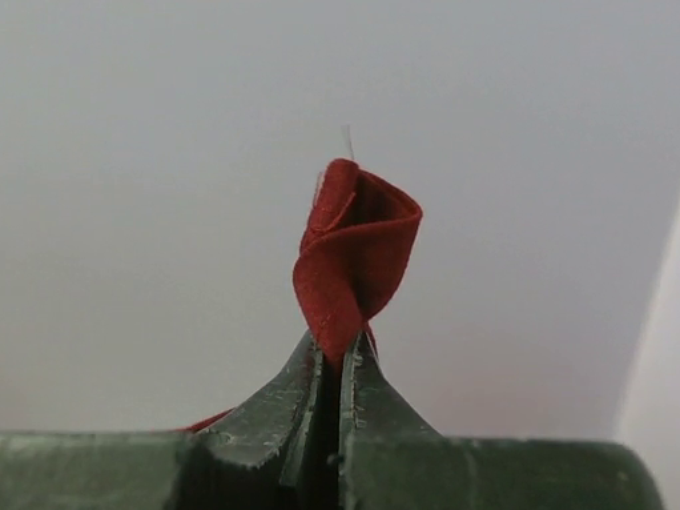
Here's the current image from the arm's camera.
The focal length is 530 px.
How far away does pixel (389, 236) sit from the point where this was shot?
Close to 134mm.
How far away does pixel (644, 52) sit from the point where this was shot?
Close to 463mm.
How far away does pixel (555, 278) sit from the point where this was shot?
Close to 599mm.
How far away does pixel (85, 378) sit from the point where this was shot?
Close to 704mm.
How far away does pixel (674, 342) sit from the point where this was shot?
Close to 574mm.
